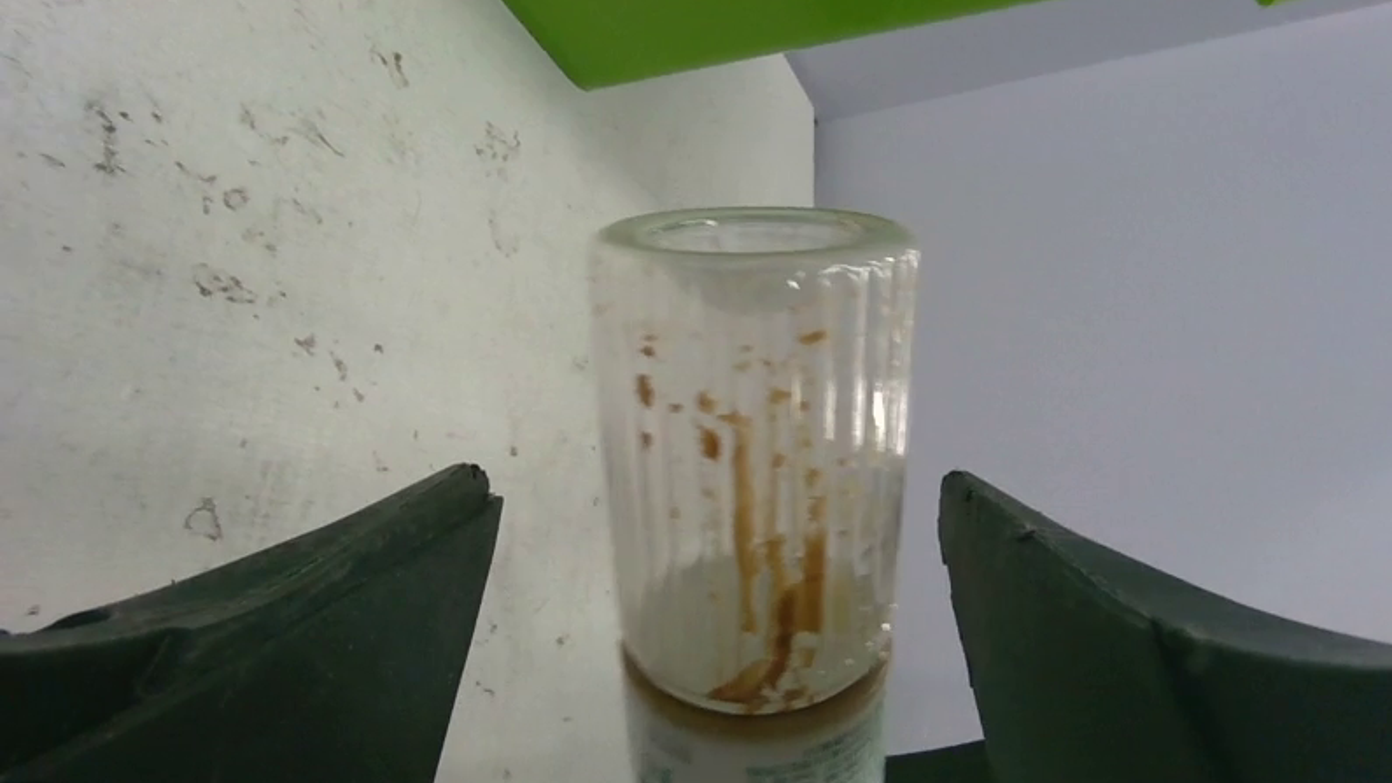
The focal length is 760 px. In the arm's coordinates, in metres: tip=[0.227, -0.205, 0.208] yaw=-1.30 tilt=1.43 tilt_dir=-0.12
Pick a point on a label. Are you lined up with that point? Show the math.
Label: pixel (801, 759)
Spot straight below the gripper: (98, 515)
Offset right in the picture ≈ -0.002 m
Offset up in the picture ≈ -0.048 m
Picture right, in the arm's axes = (cos(yaw), sin(yaw)) = (cos(-1.30), sin(-1.30)) = (0.267, -0.964)
Picture up, in the arm's axes = (-sin(yaw), cos(yaw)) = (0.964, 0.267)
Move = offset right · picture right + offset up · picture up = -0.002 · (0.267, -0.964) + (-0.048) · (0.964, 0.267) = (-0.047, -0.011) m
Target = tip + move = (0.227, -0.205) + (-0.047, -0.011) = (0.180, -0.216) m
Distance to move = √((-0.047)² + (-0.011)²) = 0.048 m
Lined up (within 0.02 m)? 0.048 ≥ 0.02, so no
